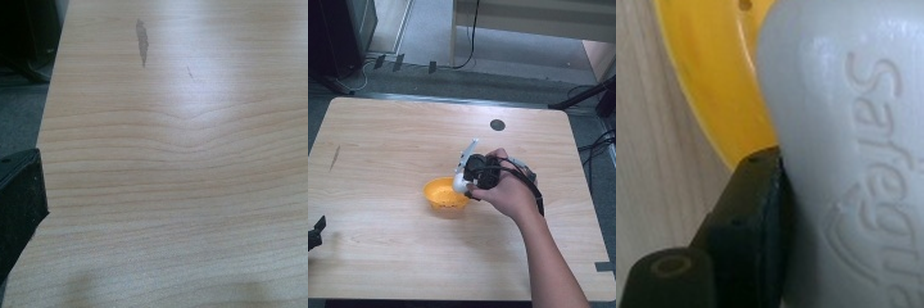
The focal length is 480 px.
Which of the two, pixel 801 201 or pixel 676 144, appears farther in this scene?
pixel 676 144

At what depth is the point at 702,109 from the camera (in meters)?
0.12

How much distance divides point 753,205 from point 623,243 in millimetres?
114

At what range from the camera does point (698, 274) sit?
6.9 cm

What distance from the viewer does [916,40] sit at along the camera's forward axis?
0.07m

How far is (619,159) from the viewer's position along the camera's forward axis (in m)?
0.18

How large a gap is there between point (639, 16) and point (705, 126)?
86 millimetres

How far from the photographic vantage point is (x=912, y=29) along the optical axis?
0.243 feet

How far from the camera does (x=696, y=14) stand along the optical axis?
0.456ft

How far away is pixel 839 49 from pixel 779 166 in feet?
0.09

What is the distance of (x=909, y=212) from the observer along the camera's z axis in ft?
0.25

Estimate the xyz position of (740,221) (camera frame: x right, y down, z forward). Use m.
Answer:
(-0.004, 0.010, 0.073)

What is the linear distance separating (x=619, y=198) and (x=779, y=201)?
0.11 metres

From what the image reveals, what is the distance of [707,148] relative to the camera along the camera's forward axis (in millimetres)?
176

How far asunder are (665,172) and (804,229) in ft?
0.33

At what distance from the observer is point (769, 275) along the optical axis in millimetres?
76

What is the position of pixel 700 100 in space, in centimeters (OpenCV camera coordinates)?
(-1.7, -1.4, 12.6)

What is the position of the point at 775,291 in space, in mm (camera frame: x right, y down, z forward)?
(1, 23, 81)
